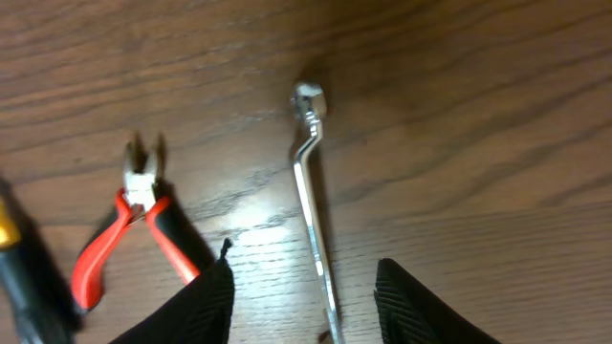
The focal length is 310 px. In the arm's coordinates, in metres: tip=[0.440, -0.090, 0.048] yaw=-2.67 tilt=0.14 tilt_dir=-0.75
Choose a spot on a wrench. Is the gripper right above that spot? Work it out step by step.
Wrench: pixel (309, 104)
Where the gripper would land: (309, 209)
Offset right in the image ≈ -0.001 m
Offset up in the image ≈ 0.050 m
Image right, in the arm's axes = (cos(yaw), sin(yaw)) = (cos(-2.67), sin(-2.67)) = (-0.891, -0.454)
Image up, in the arm's axes = (-sin(yaw), cos(yaw)) = (0.454, -0.891)
Move = offset right · image right + offset up · image up = -0.001 · (-0.891, -0.454) + 0.050 · (0.454, -0.891) = (0.024, -0.044) m
Target = tip + move = (0.440, -0.090) + (0.024, -0.044) = (0.464, -0.134) m
Length of the move = √(0.024² + (-0.044)²) = 0.050 m
Lined up (within 0.02 m)? 0.050 ≥ 0.02, so no
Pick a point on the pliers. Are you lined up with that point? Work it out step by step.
Pliers: pixel (141, 204)
Where the gripper would land: (309, 209)
Offset right in the image ≈ -0.082 m
Offset up in the image ≈ 0.002 m
Image right, in the arm's axes = (cos(yaw), sin(yaw)) = (cos(-2.67), sin(-2.67)) = (-0.891, -0.454)
Image up, in the arm's axes = (-sin(yaw), cos(yaw)) = (0.454, -0.891)
Move = offset right · image right + offset up · image up = -0.082 · (-0.891, -0.454) + 0.002 · (0.454, -0.891) = (0.074, 0.035) m
Target = tip + move = (0.440, -0.090) + (0.074, 0.035) = (0.514, -0.055) m
Length of the move = √(0.074² + 0.035²) = 0.082 m
Lined up (within 0.02 m)? 0.082 ≥ 0.02, so no
